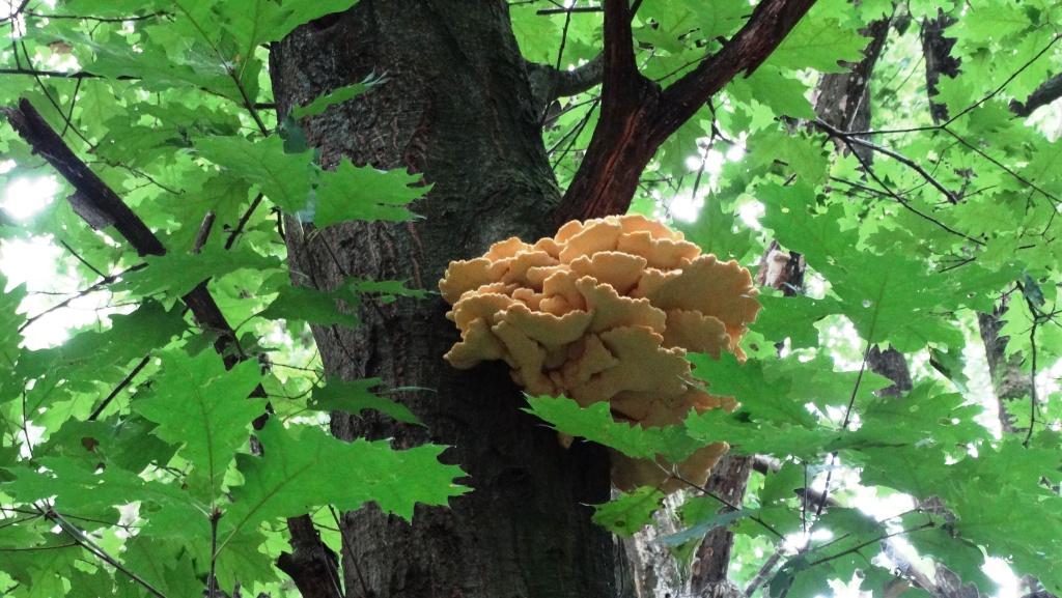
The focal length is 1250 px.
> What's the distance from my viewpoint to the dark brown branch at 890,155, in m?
1.922 meters
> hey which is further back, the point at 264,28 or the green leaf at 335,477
the point at 264,28
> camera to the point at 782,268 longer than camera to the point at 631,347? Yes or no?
yes
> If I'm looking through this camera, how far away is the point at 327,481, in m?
0.823 meters
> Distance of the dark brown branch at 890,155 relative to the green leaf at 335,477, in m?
1.336 meters
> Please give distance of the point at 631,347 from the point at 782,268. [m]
1.059 meters
